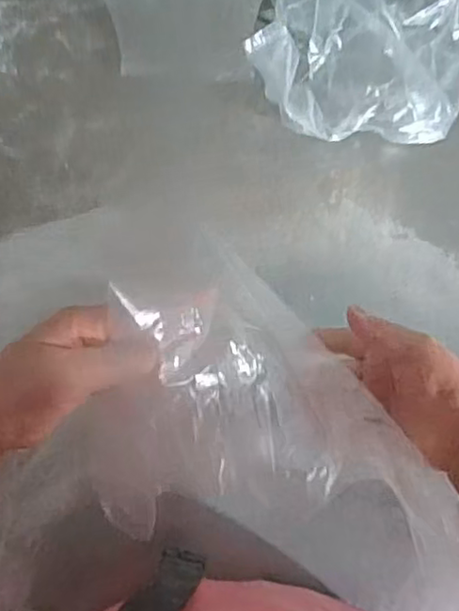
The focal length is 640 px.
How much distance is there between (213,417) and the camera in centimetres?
38.1

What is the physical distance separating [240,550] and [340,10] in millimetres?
466

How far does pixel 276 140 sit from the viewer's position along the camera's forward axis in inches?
24.30

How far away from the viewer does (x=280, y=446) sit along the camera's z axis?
0.401 meters

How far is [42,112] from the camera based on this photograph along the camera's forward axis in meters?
0.621

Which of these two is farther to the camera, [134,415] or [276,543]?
[276,543]

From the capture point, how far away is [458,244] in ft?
2.016

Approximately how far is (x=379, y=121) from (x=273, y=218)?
5.04 inches

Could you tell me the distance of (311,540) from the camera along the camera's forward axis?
0.516 meters

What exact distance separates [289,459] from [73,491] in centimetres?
17.3

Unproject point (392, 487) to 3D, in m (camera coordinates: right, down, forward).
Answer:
(0.100, 0.113, 0.416)

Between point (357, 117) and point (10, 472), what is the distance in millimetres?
429

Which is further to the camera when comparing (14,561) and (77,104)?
(77,104)

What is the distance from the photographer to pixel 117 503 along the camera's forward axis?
456 mm

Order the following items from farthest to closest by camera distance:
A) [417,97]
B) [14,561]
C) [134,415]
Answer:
1. [417,97]
2. [14,561]
3. [134,415]

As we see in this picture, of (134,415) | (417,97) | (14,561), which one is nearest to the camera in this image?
(134,415)

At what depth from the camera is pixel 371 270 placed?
1.969 feet

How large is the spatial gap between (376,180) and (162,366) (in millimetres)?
349

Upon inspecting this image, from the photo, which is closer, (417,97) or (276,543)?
(276,543)

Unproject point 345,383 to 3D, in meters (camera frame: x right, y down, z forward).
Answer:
(0.082, 0.056, 0.474)

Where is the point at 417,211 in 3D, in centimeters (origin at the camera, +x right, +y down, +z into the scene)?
(17.4, -8.9, 61.9)

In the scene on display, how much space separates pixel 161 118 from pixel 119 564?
1.389 feet

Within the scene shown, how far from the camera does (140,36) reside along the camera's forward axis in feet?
2.087
